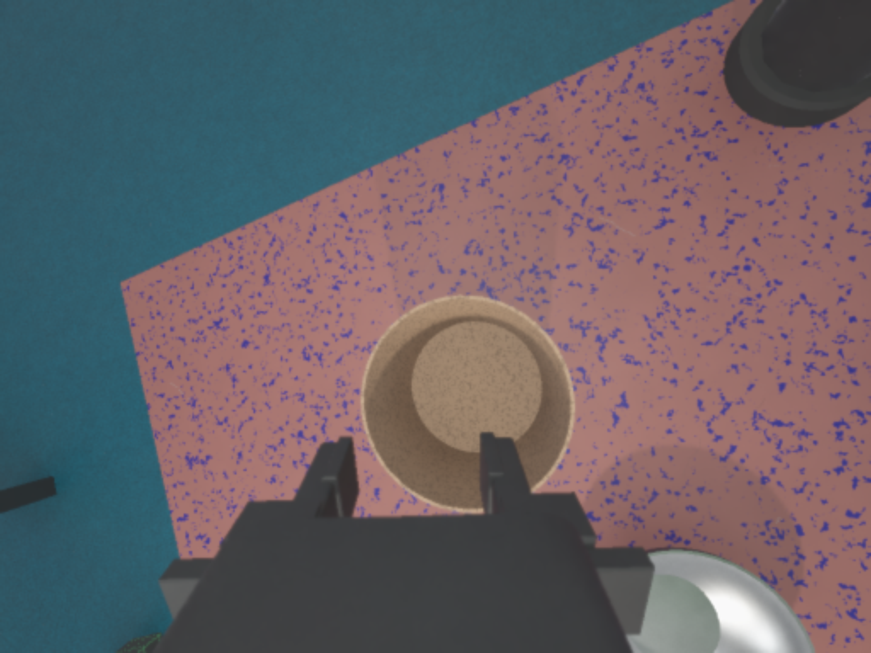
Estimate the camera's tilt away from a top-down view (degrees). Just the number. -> 12
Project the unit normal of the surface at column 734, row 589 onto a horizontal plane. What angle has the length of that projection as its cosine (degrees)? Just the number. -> 53
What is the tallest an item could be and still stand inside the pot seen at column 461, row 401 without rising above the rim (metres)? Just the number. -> 0.076
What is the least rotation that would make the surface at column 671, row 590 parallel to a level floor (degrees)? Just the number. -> 0
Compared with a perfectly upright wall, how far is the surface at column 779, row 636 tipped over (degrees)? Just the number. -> 42
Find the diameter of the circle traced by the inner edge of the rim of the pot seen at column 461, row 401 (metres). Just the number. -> 0.109
